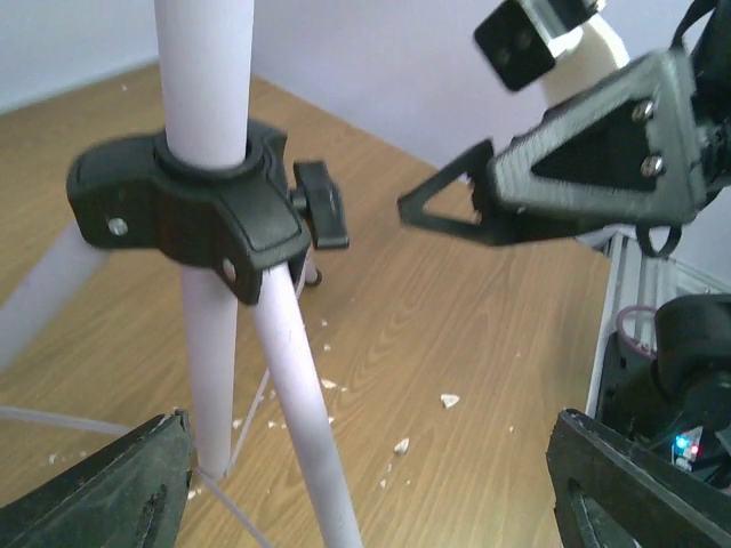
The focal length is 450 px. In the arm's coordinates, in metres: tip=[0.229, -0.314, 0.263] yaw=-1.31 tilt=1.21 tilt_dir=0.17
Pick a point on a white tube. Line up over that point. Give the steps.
White tube: at (70, 263)
Where the gripper would land: (313, 531)
Offset right in the picture ≈ -0.082 m
Offset up in the picture ≈ 0.049 m
Picture right, in the arm's axes = (cos(yaw), sin(yaw)) = (cos(-1.31), sin(-1.31)) = (0.258, -0.966)
Picture up, in the arm's axes = (-sin(yaw), cos(yaw)) = (0.966, 0.258)
Move = offset right × picture right + offset up × picture up = -0.082 × (0.258, -0.966) + 0.049 × (0.966, 0.258) = (0.026, 0.092) m
New position = tip + move = (0.229, -0.314) + (0.026, 0.092) = (0.255, -0.222) m
Distance to move = √(0.026² + 0.092²) = 0.096 m
Already lined up (within 0.02 m)? 0.096 ≥ 0.02, so no
